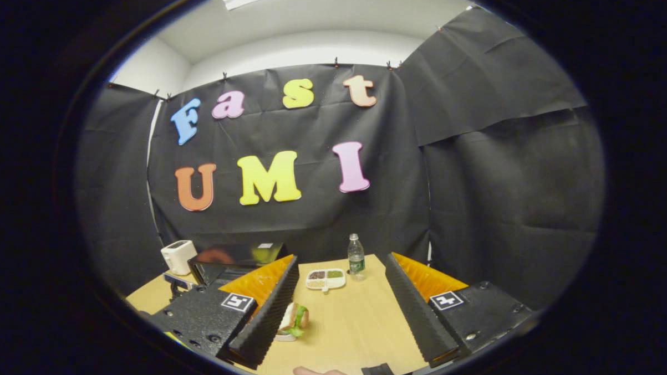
In camera coordinates, pixel 361,211 has a depth of 0.952 metres.
From where the picture was taken, pixel 284,121 is about 0.921 metres away.
Pixel 350,287 has a depth from the camera of 0.570 metres.
From the look of it, pixel 451,122 is 0.624 metres from the camera.
The z-distance from the camera to pixel 405,123 is 0.942 metres.
The estimated distance from pixel 350,287 to pixel 405,123 is 1.004 metres.
Along the camera's viewing axis, pixel 309,68 is 0.920 metres out.
The distance from the camera to pixel 362,235 comes out to 0.952 metres.
